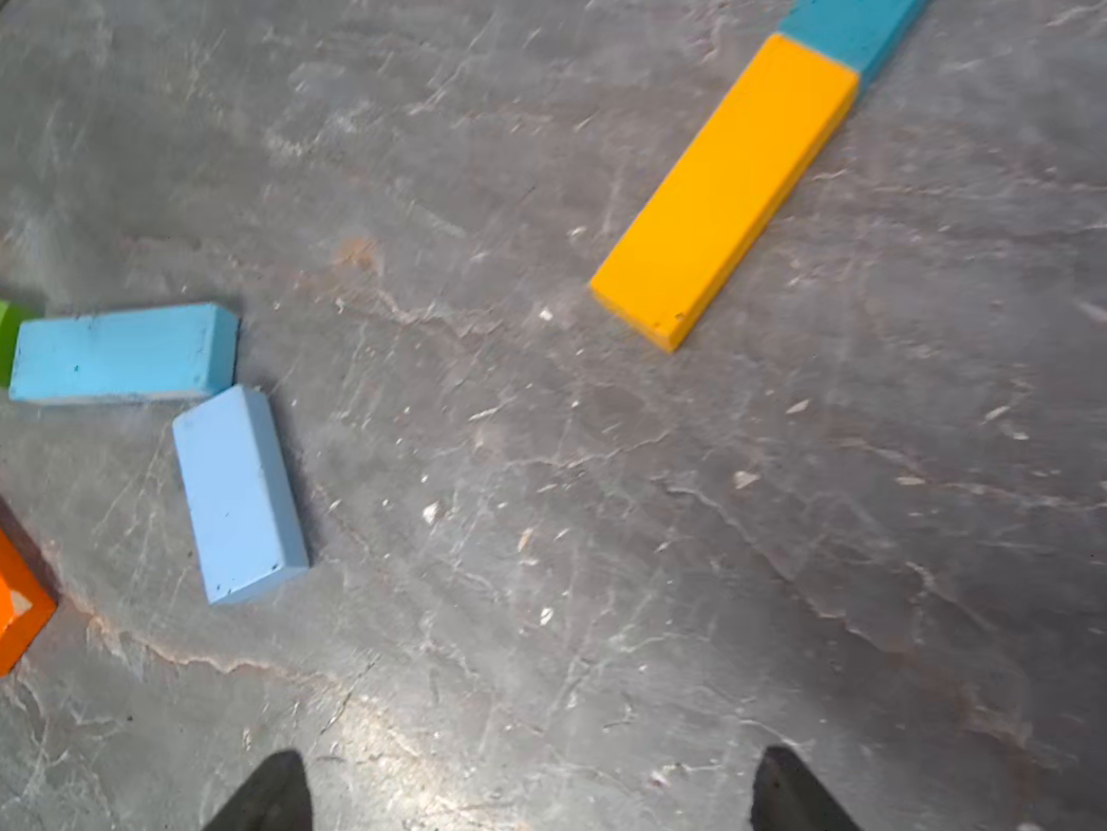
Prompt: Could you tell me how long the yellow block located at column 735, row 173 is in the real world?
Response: 0.091 meters

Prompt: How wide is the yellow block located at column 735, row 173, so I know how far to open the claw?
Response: 0.031 meters

